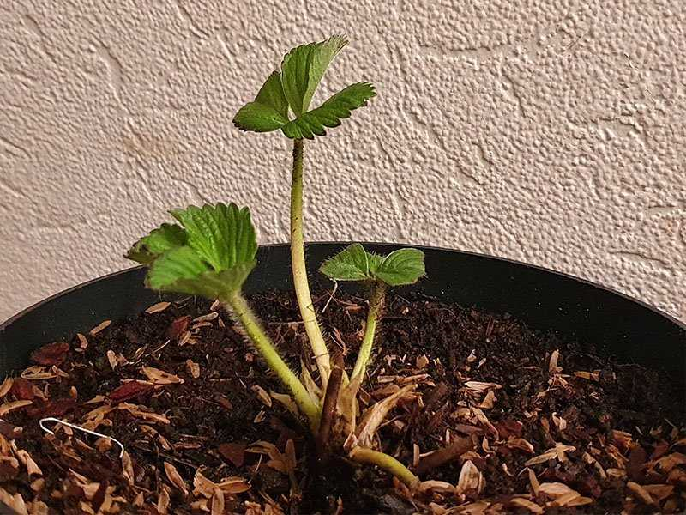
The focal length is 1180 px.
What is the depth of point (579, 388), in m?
0.330
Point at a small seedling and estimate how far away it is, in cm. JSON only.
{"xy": [233, 252], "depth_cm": 27.9}
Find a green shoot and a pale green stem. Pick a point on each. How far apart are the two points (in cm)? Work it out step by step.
Green shoot: at (297, 129), depth: about 28.2 cm
Pale green stem: at (303, 269), depth: about 30.5 cm
Gap across the image: about 3.4 cm
Depth gap = 30.5 - 28.2 = 2.3 cm
Distance = sqrt(gap across the image^2 + depth gap^2) = sqrt(3.4^2 + 2.3^2) = 4.1 cm
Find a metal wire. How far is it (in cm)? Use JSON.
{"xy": [78, 429], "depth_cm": 31.0}
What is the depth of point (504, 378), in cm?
33.7
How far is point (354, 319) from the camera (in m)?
0.367
